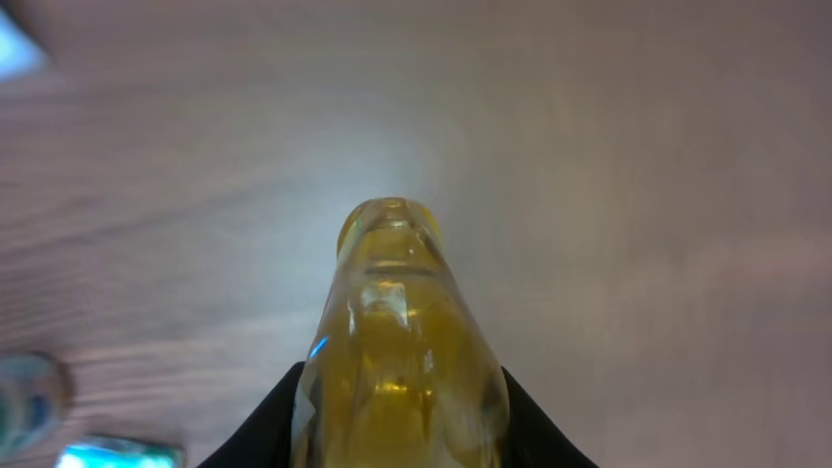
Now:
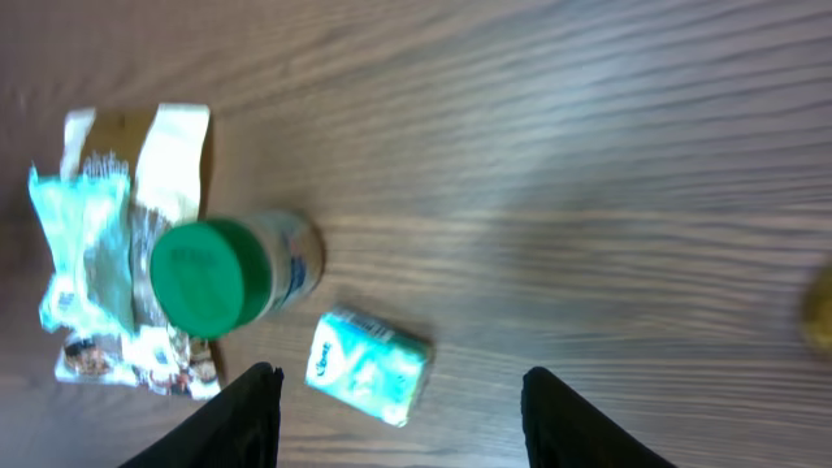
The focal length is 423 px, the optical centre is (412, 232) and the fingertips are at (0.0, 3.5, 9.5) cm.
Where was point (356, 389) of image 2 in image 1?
out of view
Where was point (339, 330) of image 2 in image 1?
[86, 459]
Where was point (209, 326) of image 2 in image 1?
out of view
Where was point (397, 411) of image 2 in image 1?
out of view
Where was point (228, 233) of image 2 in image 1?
out of view
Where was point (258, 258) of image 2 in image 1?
out of view
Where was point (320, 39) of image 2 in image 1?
[67, 206]
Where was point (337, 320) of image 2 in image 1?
[83, 449]
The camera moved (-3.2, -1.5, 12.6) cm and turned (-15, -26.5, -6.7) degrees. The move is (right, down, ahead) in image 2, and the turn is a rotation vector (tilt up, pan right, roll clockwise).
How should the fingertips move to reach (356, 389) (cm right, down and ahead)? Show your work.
Match in image 1: out of view, so can't triangulate
Estimated depth: about 27.1 cm
Right of the camera = (x - centre x) * depth / focal length = (356 - 412) * 27.1 / 423 = -3.6 cm
Down from the camera = (y - centre y) * depth / focal length = (389 - 232) * 27.1 / 423 = 10.1 cm
Offset = (right, down, depth) - fingertips = (-3.6, 10.1, 27.1) - (0.0, 3.5, 9.5) = (-3.6, 6.6, 17.6) cm
Between the fingers? no
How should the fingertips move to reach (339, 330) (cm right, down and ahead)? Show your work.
Match in image 1: (86, 459)
Lens distortion: small
Corrected for the turn = (86, 459) rotated by (15, 26.5, 6.7) degrees = (330, 283)
Shift in y = 283 - 330 = -47 px
Pixels from centre = 283 - 232 = 51 px
Depth = (focal length * move down - pixels from centre * move ahead) / shift = (423 * (-1.5) - 51 * 12.6) / (-47) = (-634.5 - 642.6) / (-47) = -1277.1 / (-47) = 27.2 cm
Right of the camera = (x - centre x) * depth / focal length = (339 - 412) * 27.2 / 423 = -4.7 cm
Down from the camera = (y - centre y) * depth / focal length = (330 - 232) * 27.2 / 423 = 6.3 cm
Offset = (right, down, depth) - fingertips = (-4.7, 6.3, 27.2) - (0.0, 3.5, 9.5) = (-4.7, 2.8, 17.7) cm
Between the fingers? no
